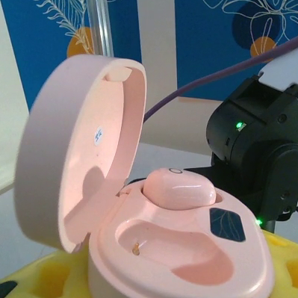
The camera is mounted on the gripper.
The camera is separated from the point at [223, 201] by 3 inches.
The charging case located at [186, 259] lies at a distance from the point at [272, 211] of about 6 inches.
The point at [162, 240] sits 3 inches from the camera.
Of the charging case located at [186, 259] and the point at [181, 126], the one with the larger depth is the point at [181, 126].
